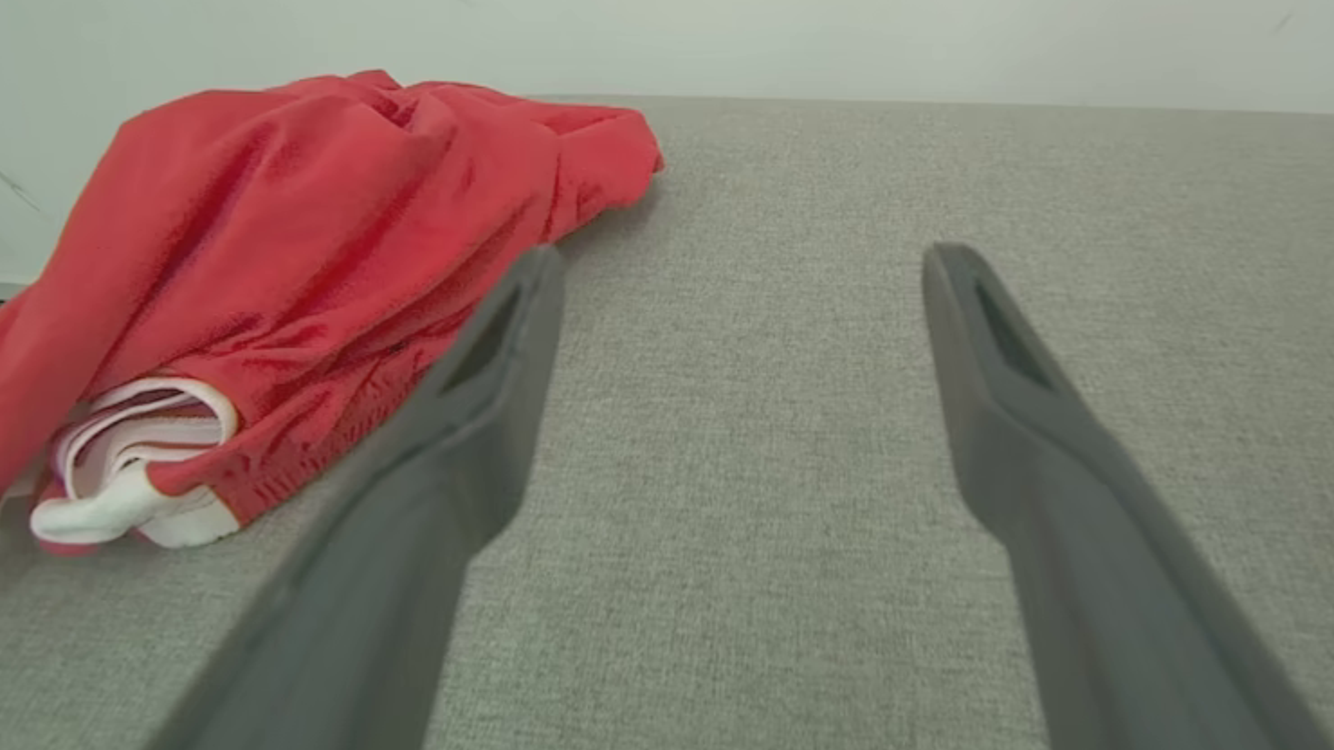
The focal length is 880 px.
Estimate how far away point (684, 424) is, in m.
0.273
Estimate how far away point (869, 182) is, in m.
0.392
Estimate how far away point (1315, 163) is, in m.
0.394
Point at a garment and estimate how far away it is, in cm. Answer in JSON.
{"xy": [303, 222], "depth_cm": 24.8}
